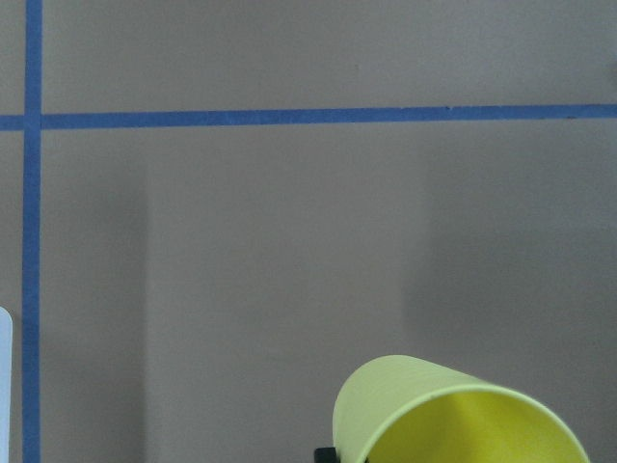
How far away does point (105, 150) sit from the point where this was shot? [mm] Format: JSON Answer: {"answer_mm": 278}
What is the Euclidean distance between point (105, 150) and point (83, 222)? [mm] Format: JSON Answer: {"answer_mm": 46}
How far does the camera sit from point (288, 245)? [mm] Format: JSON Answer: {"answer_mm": 282}
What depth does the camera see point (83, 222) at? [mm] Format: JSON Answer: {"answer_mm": 273}
